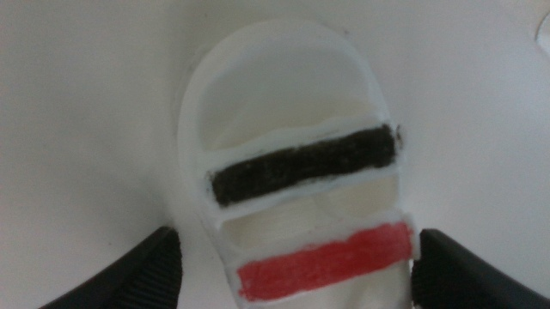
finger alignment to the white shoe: 0cm to the right, 4cm up
